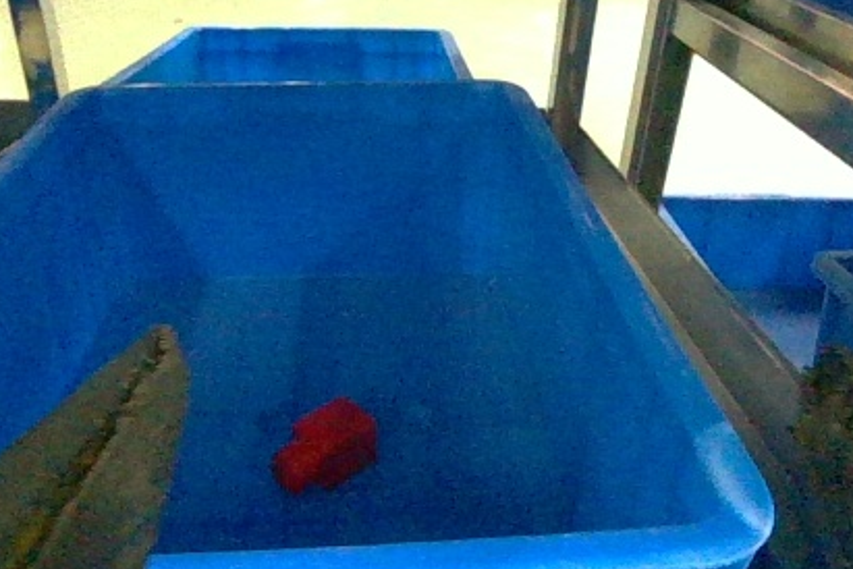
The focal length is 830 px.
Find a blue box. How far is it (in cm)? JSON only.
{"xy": [200, 55], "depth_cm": 101.9}
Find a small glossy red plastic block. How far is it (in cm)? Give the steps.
Pixel: (335, 439)
Edges: (276, 478), (372, 420)
Size in the image = sqrt((372 - 276)^2 + (478 - 420)^2) = 112 px
Physical size: about 6.0 cm
Distance from the camera = focal length * physical size / size in the image = 830 * 6.0 / 112 = 44.5 cm
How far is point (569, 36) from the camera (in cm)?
99.5
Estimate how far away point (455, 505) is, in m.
0.449
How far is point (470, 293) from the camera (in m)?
0.642
